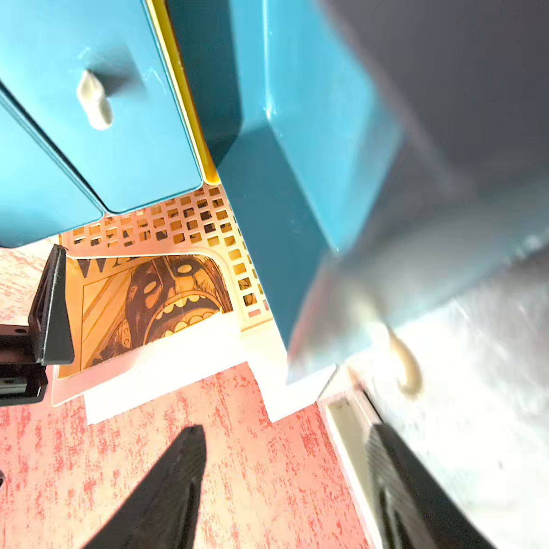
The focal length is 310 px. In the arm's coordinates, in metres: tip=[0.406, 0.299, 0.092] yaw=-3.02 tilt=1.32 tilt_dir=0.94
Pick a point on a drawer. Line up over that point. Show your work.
Drawer: at (38, 40)
Where the gripper would land: (501, 349)
Gap right in the image ~ -0.172 m
Gap up in the image ~ 0.013 m
Image right, in the arm's axes = (cos(yaw), sin(yaw)) = (cos(-3.02), sin(-3.02)) = (-0.993, -0.121)
Image up, in the arm's axes = (-sin(yaw), cos(yaw)) = (0.121, -0.993)
Move = gap right * image right + gap up * image up = -0.172 * (-0.993, -0.121) + 0.013 * (0.121, -0.993) = (0.172, 0.008) m
Target = tip + move = (0.406, 0.299) + (0.172, 0.008) = (0.578, 0.307) m
Length of the move = sqrt(0.172**2 + 0.008**2) = 0.172 m
Lined up before the move (within 0.02 m)? 0.172 >= 0.02, so no
